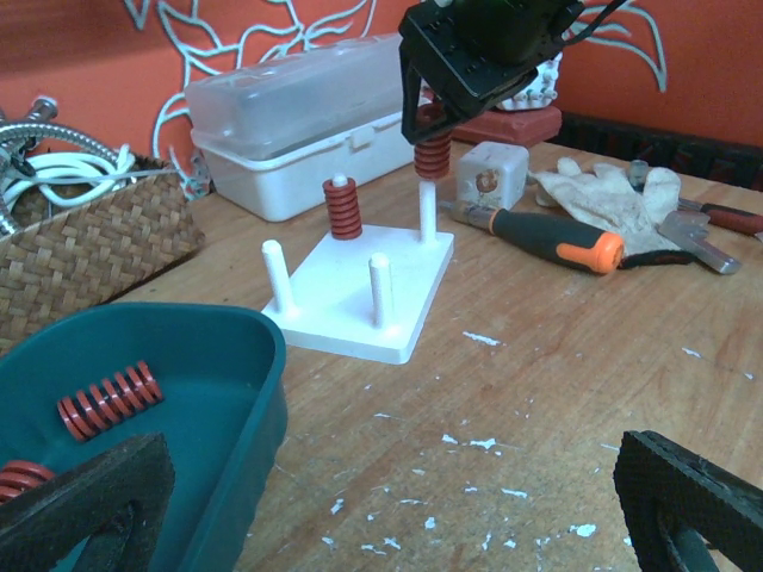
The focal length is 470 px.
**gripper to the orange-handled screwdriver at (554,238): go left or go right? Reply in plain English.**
Pretty sure it's right.

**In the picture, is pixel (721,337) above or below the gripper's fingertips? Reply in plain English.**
In the picture, pixel (721,337) is above the gripper's fingertips.

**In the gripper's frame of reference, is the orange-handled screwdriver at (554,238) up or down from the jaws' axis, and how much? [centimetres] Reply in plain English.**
It's 5.8 cm down.

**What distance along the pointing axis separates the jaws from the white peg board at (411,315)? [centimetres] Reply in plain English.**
Something like 23.1 cm.

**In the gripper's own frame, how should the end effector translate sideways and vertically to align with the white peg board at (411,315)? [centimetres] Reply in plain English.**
It's 1.3 cm right and 9.2 cm down.

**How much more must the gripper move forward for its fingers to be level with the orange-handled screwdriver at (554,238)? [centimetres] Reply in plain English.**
About 30.4 cm, forward only.

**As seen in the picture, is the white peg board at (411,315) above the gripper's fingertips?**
Yes.

